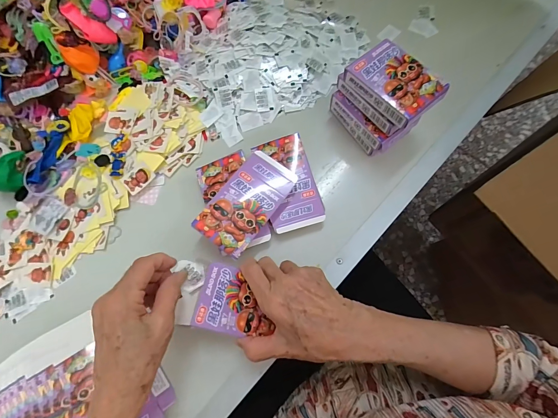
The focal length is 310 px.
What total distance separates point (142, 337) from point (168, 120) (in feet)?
0.937

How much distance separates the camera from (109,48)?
1.469ft

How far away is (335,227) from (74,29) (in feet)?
1.421

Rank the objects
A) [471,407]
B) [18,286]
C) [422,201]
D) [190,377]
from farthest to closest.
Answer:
[422,201] → [18,286] → [190,377] → [471,407]

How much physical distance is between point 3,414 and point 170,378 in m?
0.157

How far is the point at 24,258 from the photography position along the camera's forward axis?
1.262ft

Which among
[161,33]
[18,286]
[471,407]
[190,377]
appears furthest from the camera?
[161,33]

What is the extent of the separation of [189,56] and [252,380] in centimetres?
44.6

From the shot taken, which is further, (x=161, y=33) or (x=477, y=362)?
(x=161, y=33)

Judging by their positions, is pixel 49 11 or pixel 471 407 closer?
pixel 471 407

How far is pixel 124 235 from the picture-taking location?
39.6cm

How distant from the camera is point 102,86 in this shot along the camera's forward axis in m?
0.446

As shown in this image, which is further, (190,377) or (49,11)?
(49,11)

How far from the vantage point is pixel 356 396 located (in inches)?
13.24

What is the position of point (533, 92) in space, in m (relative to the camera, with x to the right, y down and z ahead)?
(0.334, -0.154, 0.402)

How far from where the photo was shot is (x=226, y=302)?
12.27 inches

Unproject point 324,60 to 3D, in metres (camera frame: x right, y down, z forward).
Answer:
(0.064, -0.211, 0.435)

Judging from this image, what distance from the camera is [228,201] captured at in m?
0.351

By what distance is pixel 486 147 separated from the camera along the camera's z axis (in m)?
1.059

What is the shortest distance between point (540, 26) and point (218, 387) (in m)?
0.648

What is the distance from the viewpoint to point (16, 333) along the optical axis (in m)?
0.366

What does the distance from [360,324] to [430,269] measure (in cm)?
80.2

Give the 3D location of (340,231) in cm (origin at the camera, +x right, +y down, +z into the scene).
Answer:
(7.7, 2.8, 38.1)
